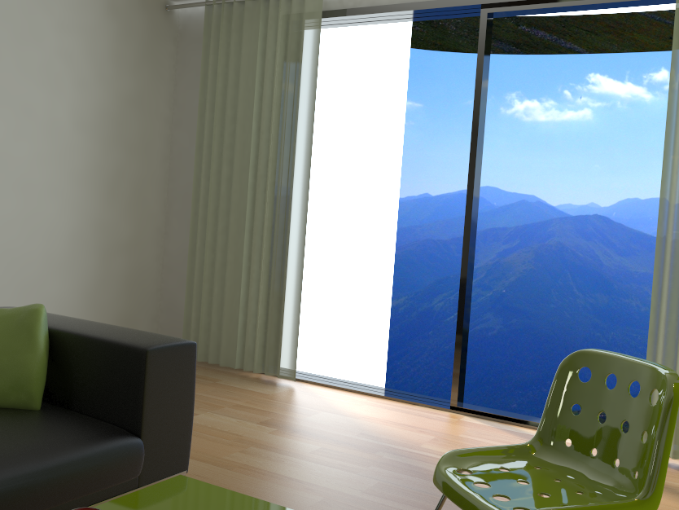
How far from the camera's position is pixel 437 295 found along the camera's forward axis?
10.5m

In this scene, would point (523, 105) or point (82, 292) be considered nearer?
point (82, 292)

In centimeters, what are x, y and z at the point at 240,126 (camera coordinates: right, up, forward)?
(-68, 88, 498)

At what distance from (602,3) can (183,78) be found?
3.03 metres

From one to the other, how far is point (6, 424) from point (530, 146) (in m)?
8.95

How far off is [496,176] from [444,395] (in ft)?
10.7

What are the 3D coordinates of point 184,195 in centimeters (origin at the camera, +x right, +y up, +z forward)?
(-116, 45, 543)

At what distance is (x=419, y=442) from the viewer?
12.0 feet

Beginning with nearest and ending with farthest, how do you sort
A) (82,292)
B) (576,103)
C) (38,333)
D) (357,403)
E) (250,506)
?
(250,506) → (38,333) → (357,403) → (82,292) → (576,103)

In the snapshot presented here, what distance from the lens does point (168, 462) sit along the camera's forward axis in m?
2.52

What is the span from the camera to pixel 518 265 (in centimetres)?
1024

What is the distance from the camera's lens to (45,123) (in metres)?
4.57

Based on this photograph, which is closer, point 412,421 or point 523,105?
point 412,421

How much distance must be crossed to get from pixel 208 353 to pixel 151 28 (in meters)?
2.38

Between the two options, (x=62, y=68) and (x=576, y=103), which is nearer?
(x=62, y=68)

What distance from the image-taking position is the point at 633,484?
1.86 meters

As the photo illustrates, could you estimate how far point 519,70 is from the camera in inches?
401

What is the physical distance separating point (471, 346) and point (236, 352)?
6.11 m

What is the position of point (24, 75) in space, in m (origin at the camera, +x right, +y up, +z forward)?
(-1.91, 1.09, 4.43)

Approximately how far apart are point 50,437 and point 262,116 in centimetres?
306

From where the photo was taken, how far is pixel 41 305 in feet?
8.58

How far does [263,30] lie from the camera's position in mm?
4921

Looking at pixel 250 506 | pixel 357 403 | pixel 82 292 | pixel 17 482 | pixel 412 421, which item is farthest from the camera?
pixel 82 292
